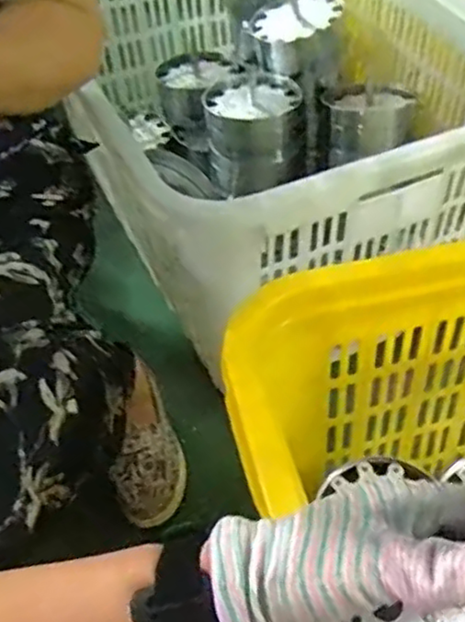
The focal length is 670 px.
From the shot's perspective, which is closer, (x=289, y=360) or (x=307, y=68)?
(x=289, y=360)

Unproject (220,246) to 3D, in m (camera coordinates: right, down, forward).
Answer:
(-0.013, -0.073, 0.788)

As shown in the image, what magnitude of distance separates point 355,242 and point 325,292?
10.17 inches

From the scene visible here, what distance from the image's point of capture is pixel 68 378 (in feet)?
2.07

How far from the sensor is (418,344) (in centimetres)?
67.0

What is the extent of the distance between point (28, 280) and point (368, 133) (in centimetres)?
66.2

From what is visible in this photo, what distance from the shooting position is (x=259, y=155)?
116.5cm

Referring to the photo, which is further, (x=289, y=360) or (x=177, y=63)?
(x=177, y=63)

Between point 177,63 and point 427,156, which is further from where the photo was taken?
point 177,63

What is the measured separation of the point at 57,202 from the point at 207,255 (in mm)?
180

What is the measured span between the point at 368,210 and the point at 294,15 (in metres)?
0.54

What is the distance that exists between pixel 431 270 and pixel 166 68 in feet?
3.09

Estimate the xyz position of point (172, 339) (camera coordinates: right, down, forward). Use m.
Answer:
(-0.105, 0.053, 1.208)

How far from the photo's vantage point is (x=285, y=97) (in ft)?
3.93

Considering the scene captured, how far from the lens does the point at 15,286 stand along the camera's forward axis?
655mm

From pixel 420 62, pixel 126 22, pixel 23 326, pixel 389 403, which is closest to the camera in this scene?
pixel 23 326

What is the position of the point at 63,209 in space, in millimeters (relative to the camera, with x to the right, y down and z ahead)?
(-192, -115, 812)

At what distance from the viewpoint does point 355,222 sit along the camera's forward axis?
80.7cm

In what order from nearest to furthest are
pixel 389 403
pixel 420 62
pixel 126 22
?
1. pixel 389 403
2. pixel 420 62
3. pixel 126 22

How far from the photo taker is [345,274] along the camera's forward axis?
0.60 meters

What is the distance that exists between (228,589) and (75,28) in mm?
624

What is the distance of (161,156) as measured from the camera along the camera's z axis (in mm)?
1325

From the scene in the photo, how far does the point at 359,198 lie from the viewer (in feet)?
2.49
